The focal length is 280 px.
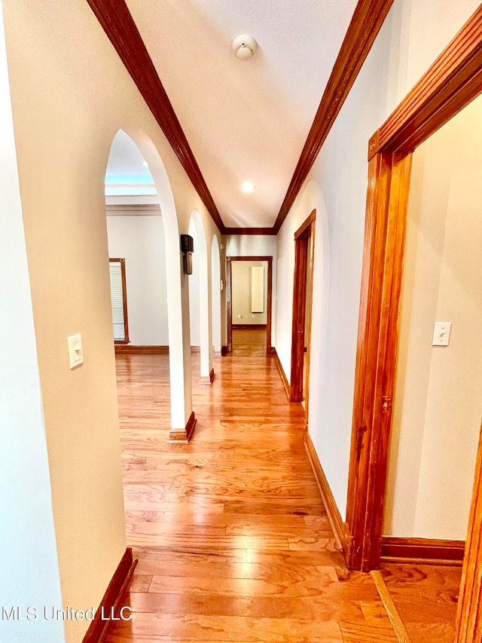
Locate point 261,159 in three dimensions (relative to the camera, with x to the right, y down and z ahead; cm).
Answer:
(18, -144, 248)

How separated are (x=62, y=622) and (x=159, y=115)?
2345mm

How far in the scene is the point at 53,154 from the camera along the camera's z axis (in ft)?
2.77

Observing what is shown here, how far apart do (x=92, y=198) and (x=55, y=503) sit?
1.05 metres

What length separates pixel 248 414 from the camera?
3051mm

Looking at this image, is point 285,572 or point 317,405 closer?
point 285,572

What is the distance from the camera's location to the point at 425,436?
53.1 inches

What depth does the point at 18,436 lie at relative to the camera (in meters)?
0.83

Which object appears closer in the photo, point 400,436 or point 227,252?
point 400,436

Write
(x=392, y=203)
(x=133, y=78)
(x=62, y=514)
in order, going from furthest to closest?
(x=133, y=78)
(x=392, y=203)
(x=62, y=514)

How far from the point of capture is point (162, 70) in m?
1.46

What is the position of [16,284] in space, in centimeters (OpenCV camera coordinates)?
(-62, -10, 77)

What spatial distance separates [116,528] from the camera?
1292 mm

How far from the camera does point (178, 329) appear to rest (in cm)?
239

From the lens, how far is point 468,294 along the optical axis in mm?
1244

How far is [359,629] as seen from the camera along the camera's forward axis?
1.17 m

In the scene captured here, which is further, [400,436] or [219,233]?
[219,233]

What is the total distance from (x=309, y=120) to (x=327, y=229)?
724 mm

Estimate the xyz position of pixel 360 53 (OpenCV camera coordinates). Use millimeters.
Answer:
(525, -1176, 1227)

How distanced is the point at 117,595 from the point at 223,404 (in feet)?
6.89

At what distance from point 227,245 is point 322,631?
17.4 ft

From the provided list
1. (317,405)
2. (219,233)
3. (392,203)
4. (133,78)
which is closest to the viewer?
(392,203)

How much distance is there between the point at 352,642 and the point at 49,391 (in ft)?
4.99
